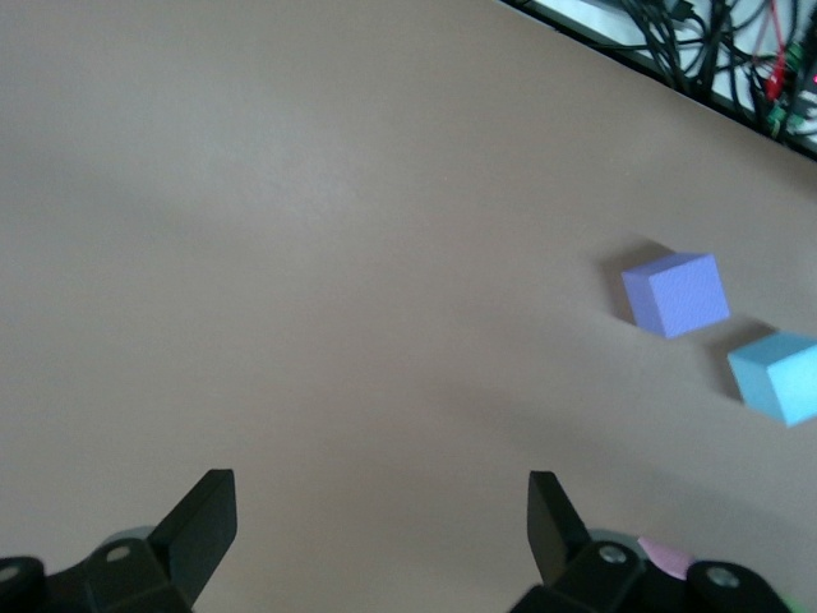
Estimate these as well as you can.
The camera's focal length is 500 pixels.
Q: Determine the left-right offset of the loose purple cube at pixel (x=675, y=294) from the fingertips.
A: Right 245 mm
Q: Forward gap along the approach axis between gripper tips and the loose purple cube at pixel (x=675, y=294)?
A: 282 mm
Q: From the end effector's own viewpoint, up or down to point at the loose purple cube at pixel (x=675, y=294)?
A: Up
